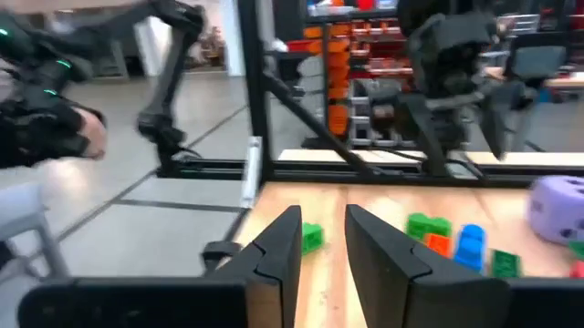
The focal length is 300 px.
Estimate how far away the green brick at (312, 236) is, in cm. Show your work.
Actual span: about 4.0 cm
Endpoints: (312, 224), (312, 251)
Span in the image = 251 - 224 = 27 px
Distance from the camera = focal length * actual span / span in the image = 300 * 4.0 / 27 = 44.4 cm
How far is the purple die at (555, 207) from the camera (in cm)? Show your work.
Actual span: about 9.8 cm
Endpoints: (555, 176), (555, 241)
Span in the image = 241 - 176 = 65 px
Distance from the camera = focal length * actual span / span in the image = 300 * 9.8 / 65 = 45.2 cm
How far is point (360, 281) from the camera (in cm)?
8.6
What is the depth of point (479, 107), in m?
0.321
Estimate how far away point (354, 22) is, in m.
2.136
